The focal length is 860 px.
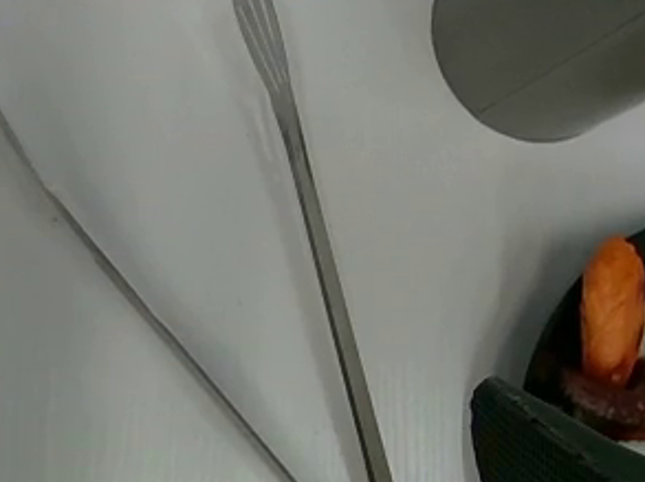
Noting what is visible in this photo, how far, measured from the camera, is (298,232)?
388 millimetres

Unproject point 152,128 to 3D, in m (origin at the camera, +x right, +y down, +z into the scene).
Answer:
(-0.075, -0.049, 0.375)

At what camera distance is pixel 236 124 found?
1.271ft

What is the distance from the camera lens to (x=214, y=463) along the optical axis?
0.359m

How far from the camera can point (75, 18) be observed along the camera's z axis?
0.373 meters

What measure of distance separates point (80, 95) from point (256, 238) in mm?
99

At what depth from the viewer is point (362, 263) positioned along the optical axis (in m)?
0.395

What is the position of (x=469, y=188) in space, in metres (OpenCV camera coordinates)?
(0.068, -0.024, 0.418)

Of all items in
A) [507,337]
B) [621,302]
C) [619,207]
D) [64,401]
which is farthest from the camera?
[619,207]

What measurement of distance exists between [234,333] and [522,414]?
9.87 inches

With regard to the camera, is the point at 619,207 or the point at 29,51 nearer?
the point at 29,51

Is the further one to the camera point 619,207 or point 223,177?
point 619,207

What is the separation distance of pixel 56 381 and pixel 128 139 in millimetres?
109

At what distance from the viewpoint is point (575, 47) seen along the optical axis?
0.348m

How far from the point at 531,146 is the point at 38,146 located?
233 millimetres

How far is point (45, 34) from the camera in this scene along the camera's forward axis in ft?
1.205

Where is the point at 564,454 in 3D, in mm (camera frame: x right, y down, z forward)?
(31, 27, 113)

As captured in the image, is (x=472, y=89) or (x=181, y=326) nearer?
(x=181, y=326)

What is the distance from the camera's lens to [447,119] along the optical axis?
1.380 feet

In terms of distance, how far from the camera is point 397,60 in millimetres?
417

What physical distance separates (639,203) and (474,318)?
0.353 ft

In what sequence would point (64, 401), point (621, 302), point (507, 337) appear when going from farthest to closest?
point (507, 337), point (621, 302), point (64, 401)

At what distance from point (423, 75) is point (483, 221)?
0.074 meters
